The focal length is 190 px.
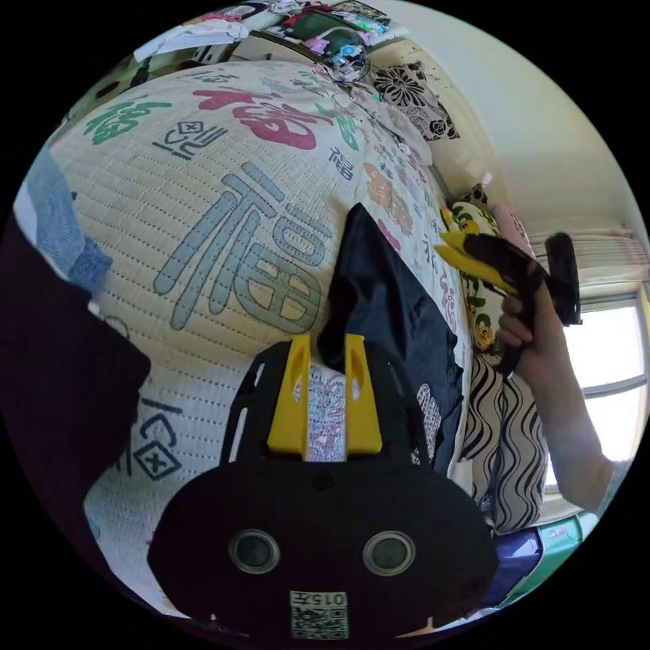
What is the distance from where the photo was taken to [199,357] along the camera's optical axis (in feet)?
0.319

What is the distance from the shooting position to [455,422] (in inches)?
18.46

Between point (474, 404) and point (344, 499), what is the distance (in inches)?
43.82

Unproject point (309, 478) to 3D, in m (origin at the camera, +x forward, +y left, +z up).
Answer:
(0.046, 0.005, -0.043)

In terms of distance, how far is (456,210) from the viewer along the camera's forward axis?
2.530 ft

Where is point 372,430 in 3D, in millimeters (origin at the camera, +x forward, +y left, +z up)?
(65, -17, -38)

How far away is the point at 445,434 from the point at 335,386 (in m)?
0.432

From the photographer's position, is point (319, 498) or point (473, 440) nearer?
point (319, 498)

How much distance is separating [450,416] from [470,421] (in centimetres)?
57.3

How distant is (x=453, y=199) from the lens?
997 millimetres

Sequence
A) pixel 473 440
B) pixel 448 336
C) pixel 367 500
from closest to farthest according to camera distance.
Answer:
pixel 367 500 → pixel 448 336 → pixel 473 440

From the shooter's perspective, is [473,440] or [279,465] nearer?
[279,465]

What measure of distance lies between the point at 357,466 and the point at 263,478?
29 mm

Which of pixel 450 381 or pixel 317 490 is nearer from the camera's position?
pixel 317 490

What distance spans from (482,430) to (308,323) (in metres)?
1.109

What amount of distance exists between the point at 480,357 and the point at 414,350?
36.43 inches

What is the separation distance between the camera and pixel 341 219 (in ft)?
0.653

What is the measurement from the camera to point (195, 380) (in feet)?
0.307

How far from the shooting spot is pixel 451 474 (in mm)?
574

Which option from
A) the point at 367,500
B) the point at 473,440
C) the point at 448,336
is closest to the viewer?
the point at 367,500

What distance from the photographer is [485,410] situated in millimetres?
729

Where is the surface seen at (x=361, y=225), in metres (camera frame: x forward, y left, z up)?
(0.209, -0.043, 0.130)

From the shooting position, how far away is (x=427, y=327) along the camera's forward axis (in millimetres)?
324
